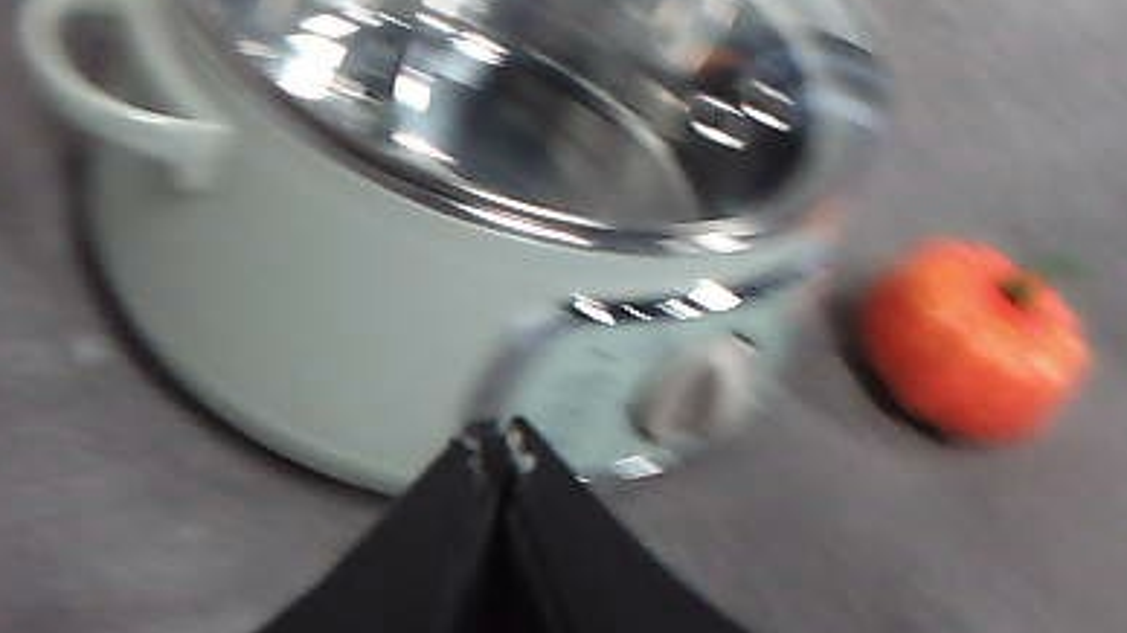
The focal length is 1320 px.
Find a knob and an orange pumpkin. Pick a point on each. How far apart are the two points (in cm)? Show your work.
Knob: pixel (698, 399), depth ≈ 36.9 cm
Orange pumpkin: pixel (977, 341), depth ≈ 49.4 cm
Gap in the image plane ≈ 12.3 cm
Depth gap = 49.4 − 36.9 = 12.5 cm
Total distance = √(gap in the image plane² + depth gap²) = √(12.3² + 12.5²) = 17.5 cm
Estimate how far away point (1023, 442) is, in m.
0.532
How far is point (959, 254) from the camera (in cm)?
52.5
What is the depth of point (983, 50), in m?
0.778
